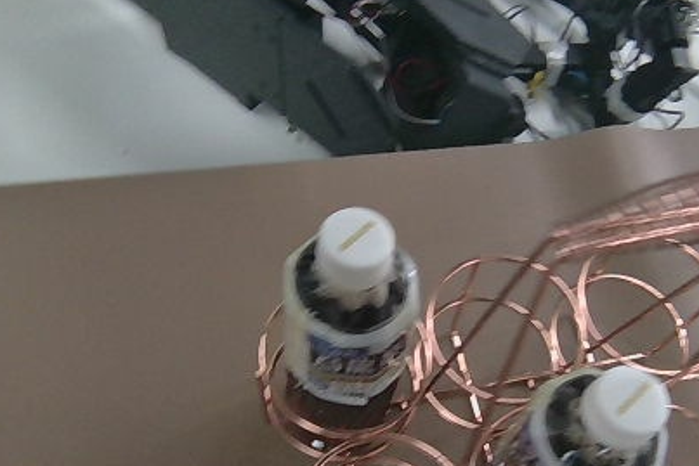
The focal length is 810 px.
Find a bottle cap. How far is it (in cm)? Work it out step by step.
Pixel: (352, 260)
Edges: (354, 208), (354, 291)
Apparent size = 291 - 208 = 83 px
Physical size ~ 3.8 cm
Depth = focal length * physical size / apparent size = 810 * 3.8 / 83 = 37.1 cm
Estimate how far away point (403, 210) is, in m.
0.643
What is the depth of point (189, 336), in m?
0.587
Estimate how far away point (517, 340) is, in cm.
58.7
